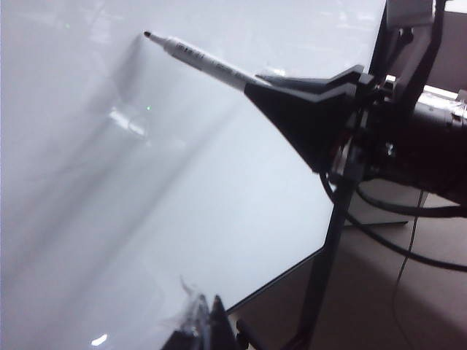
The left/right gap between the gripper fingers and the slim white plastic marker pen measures 3.4 centimetres to the left.
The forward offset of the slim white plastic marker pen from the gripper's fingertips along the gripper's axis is 20.4 centimetres.
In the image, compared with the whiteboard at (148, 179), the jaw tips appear lower.
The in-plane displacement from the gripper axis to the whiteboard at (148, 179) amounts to 8.8 centimetres to the left and 9.1 centimetres down.
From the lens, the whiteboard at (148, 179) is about 34.6 centimetres away.
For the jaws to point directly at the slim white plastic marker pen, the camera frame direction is up.
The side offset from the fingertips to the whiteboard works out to 8.8 centimetres to the left.
